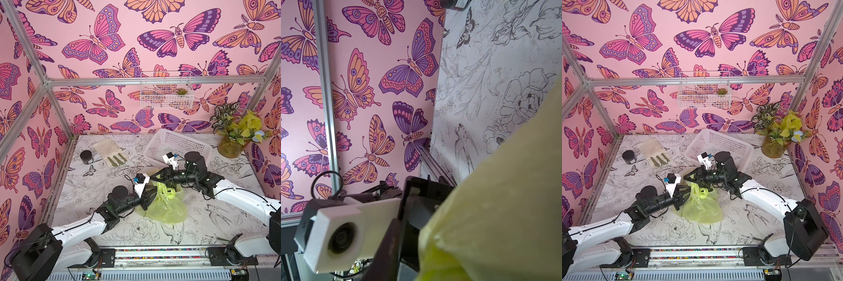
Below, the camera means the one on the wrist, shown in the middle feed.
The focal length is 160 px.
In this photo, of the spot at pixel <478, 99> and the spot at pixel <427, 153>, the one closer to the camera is the spot at pixel <478, 99>.
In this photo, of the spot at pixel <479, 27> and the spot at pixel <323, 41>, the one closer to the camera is the spot at pixel <479, 27>.
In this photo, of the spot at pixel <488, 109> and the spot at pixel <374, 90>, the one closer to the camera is the spot at pixel <488, 109>.
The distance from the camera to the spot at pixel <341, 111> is 0.581m.
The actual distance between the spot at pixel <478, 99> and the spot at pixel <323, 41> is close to 0.487m.
